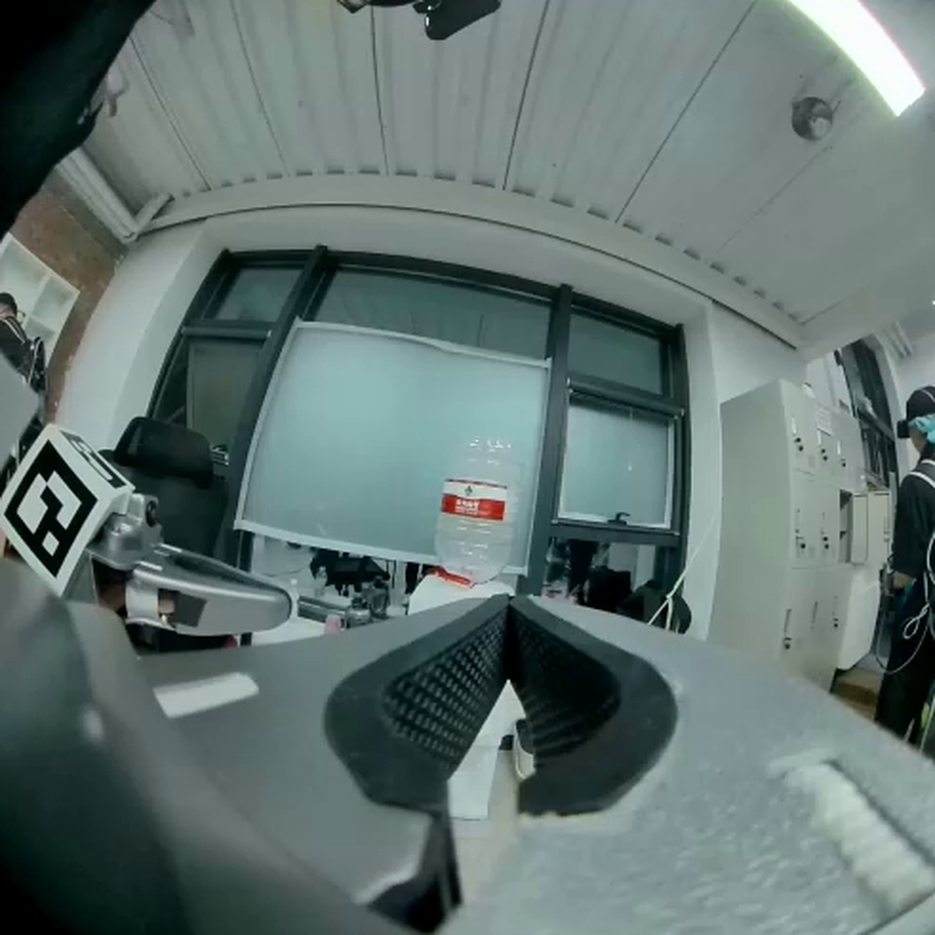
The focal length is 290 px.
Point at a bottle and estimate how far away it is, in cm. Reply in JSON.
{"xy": [475, 532], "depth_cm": 76.5}
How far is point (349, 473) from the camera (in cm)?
137.2
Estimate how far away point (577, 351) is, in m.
1.760
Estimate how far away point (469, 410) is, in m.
1.519
